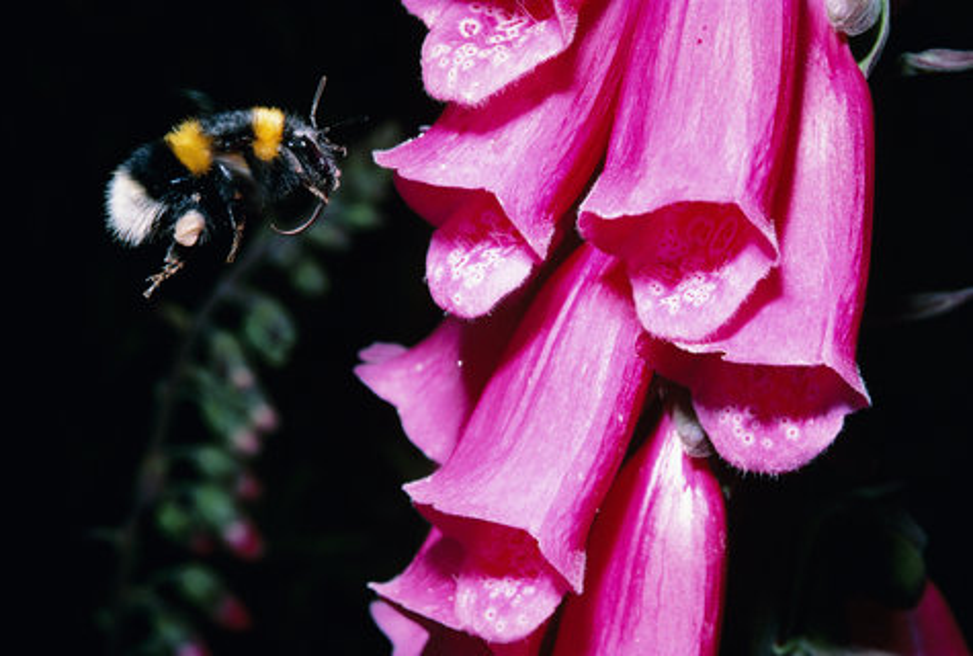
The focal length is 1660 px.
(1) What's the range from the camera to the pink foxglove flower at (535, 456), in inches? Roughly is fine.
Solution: 6 inches
